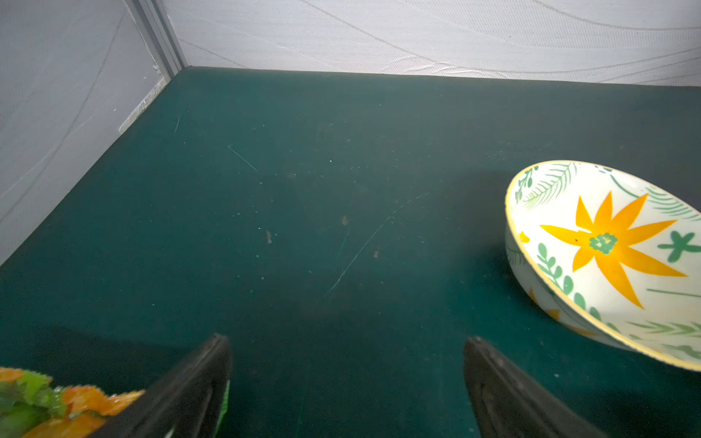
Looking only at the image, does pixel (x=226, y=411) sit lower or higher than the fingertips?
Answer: lower
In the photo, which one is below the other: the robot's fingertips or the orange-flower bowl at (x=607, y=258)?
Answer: the robot's fingertips
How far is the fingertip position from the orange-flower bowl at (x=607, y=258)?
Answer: roughly 20.1 centimeters
